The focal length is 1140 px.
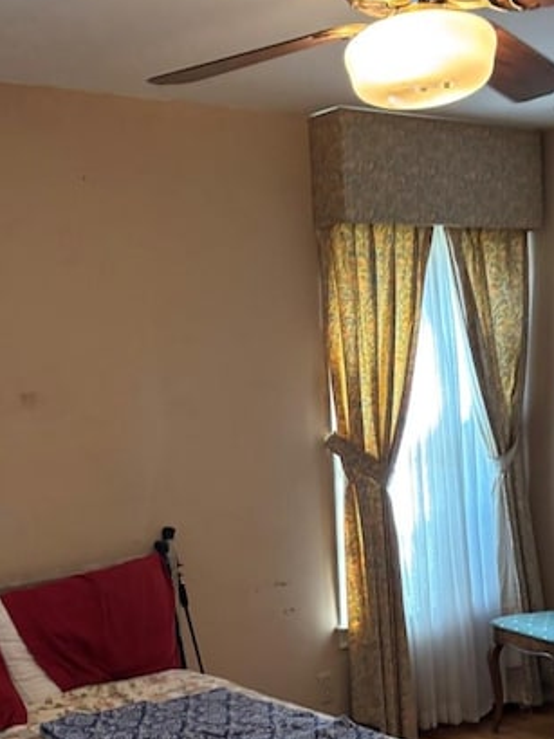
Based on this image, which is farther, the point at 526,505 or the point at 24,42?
the point at 526,505

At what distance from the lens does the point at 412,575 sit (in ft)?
15.8

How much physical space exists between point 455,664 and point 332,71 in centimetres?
255

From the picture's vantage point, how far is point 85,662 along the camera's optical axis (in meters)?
3.68

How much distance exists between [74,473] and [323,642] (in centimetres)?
132

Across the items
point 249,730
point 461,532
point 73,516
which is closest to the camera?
point 249,730

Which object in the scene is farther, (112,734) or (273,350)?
(273,350)

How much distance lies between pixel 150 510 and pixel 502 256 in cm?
208

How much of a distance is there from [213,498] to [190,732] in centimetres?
127

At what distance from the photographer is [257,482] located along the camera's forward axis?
442cm

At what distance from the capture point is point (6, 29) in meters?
3.30

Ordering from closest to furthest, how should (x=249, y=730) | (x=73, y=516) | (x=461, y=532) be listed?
(x=249, y=730)
(x=73, y=516)
(x=461, y=532)

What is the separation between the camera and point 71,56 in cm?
361

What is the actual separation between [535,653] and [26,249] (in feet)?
8.37

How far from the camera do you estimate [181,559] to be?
13.8 ft

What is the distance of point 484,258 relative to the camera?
16.8 feet

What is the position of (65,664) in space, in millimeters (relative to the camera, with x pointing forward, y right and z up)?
(3642, -687, -960)

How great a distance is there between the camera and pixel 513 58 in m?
2.59

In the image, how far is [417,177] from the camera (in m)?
4.75

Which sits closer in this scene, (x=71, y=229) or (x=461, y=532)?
(x=71, y=229)

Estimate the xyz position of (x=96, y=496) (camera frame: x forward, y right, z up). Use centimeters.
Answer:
(401, -64, -45)

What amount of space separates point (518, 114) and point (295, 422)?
160 centimetres

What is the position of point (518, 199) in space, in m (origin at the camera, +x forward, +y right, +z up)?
(5.10, 1.07, 0.75)
